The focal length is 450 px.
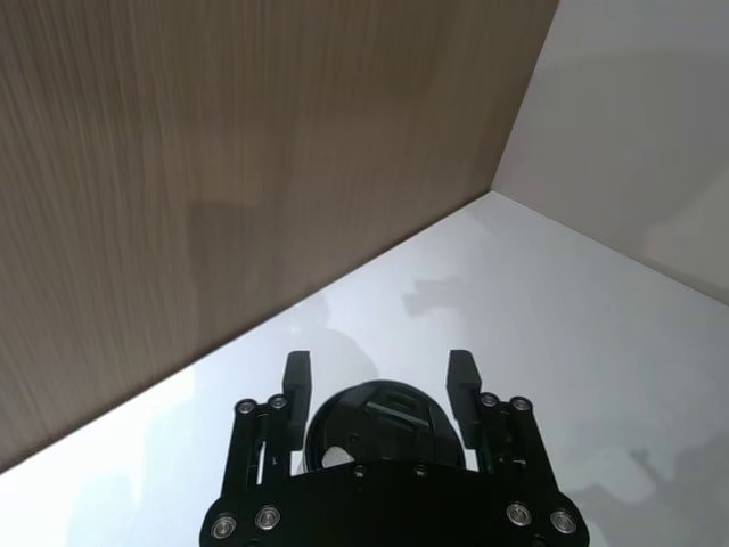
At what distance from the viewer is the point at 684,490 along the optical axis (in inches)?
14.77

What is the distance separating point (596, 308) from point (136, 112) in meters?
0.543

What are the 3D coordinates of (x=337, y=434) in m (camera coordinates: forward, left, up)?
(0.244, 0.014, -0.087)

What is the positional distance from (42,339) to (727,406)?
613mm

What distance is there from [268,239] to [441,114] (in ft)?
0.844

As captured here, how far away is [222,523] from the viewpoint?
10.5cm

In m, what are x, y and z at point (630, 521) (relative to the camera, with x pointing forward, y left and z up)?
(0.345, -0.208, -0.191)

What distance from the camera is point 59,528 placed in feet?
0.912

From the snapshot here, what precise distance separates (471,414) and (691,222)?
0.621 m

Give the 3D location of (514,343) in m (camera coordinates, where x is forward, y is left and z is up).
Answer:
(0.484, -0.163, -0.073)

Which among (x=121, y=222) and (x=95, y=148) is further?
(x=121, y=222)

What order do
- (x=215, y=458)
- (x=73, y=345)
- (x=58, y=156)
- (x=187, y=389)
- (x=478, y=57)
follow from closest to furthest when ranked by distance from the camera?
(x=58, y=156) < (x=73, y=345) < (x=215, y=458) < (x=187, y=389) < (x=478, y=57)

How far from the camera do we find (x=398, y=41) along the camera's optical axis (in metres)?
0.374

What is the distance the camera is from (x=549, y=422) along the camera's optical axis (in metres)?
0.409

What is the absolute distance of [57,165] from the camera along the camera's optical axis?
0.219 m

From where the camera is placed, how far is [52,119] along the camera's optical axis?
20.6 cm

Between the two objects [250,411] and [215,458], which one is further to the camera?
[215,458]

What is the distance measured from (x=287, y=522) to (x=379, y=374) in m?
0.315

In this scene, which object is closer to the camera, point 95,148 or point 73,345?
point 95,148

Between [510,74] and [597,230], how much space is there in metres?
0.278

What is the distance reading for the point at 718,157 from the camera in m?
0.557

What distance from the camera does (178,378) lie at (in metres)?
0.376

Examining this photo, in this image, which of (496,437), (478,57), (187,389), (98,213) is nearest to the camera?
(496,437)
